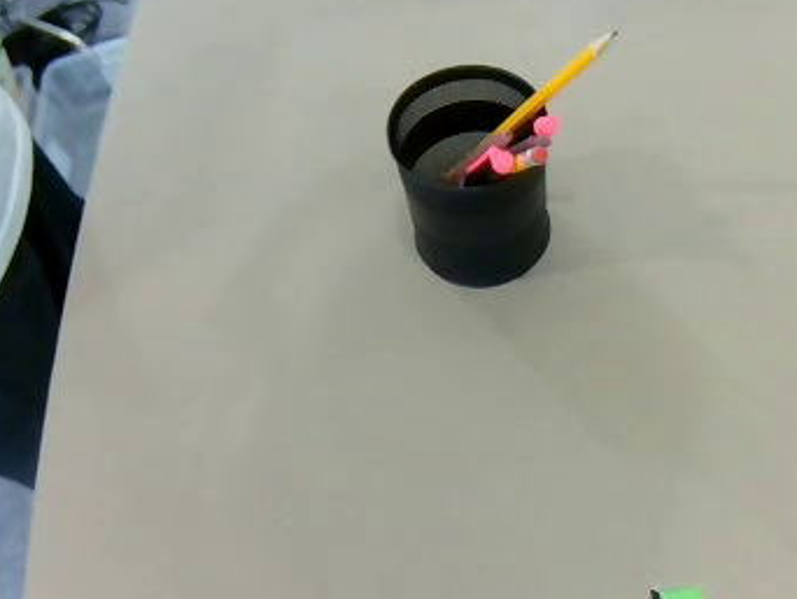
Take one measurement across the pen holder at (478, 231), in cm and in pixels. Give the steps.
Physical size: about 12.5 cm
Edges: (454, 69), (485, 286)
Size in the image = sqrt((485 - 454)^2 + (286 - 69)^2) = 219 px
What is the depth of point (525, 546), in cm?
43.5
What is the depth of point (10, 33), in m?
1.896
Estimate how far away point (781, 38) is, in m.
0.527
